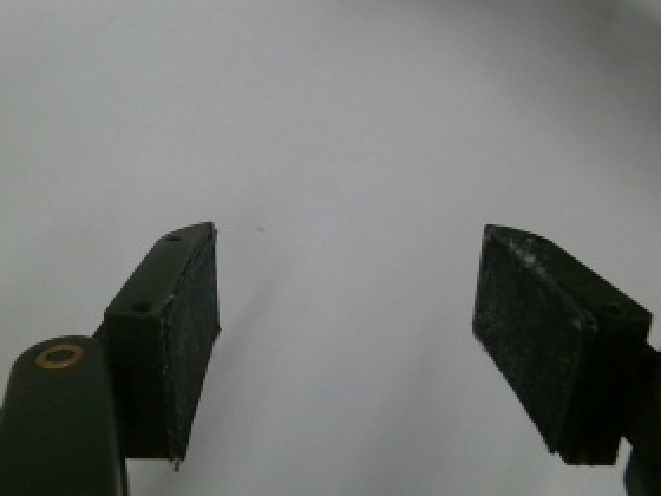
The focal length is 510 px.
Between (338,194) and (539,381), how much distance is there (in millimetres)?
117

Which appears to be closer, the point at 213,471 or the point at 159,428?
the point at 159,428

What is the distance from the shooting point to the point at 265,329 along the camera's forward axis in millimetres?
160

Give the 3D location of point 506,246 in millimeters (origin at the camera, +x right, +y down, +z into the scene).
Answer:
(32, 0, 97)

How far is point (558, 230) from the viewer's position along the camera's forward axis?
0.22 meters

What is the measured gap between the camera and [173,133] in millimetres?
176

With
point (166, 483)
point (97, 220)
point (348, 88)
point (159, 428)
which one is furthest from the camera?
point (348, 88)

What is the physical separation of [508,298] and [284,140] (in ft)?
0.39

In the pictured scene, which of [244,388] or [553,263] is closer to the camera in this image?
[553,263]

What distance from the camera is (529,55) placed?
0.27m

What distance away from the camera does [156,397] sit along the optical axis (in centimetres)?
7.0

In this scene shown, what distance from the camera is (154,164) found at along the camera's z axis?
16.9 cm

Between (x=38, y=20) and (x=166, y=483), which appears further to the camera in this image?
(x=38, y=20)

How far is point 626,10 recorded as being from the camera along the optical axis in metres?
0.31

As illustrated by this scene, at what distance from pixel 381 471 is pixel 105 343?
0.11 metres

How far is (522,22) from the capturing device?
27.4 cm

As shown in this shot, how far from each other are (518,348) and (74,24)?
0.596 feet

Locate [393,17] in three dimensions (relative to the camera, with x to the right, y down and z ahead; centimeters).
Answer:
(2.9, -10.7, 24.0)

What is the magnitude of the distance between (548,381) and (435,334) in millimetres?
99

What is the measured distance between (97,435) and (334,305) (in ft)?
0.40

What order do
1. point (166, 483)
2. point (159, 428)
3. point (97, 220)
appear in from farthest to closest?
point (97, 220) → point (166, 483) → point (159, 428)

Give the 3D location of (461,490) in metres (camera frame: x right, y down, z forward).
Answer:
(0.041, 0.076, 0.162)

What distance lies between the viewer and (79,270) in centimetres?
14.7
